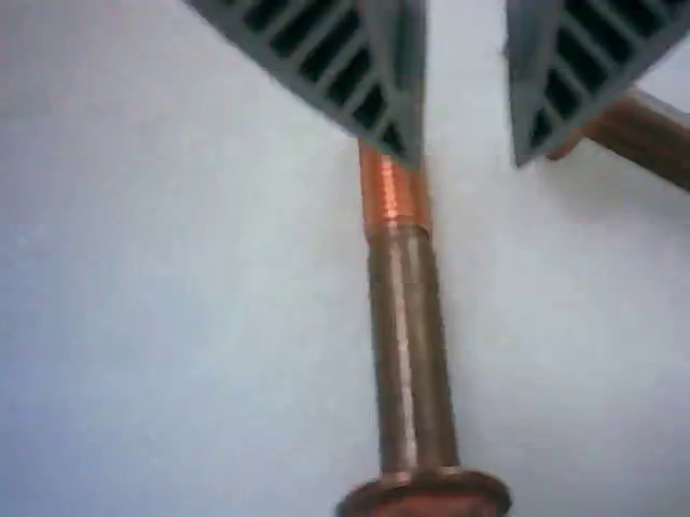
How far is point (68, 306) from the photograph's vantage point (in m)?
0.179

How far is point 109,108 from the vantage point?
140mm

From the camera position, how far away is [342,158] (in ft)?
0.481

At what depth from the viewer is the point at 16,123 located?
0.468 ft

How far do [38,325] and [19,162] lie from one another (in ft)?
0.217

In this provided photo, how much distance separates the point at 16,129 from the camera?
144mm

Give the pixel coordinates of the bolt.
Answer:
(410, 357)

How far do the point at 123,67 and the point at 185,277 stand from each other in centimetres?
7.0

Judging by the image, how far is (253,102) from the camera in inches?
5.44

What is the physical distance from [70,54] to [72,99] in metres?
0.012

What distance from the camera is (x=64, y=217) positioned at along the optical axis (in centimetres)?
15.9

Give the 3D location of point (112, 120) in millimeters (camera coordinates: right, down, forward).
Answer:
(-63, -38, 142)

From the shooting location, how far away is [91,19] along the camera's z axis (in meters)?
0.128

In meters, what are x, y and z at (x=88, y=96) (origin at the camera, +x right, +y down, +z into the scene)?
(-0.069, -0.044, 0.138)

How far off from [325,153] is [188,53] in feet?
0.150
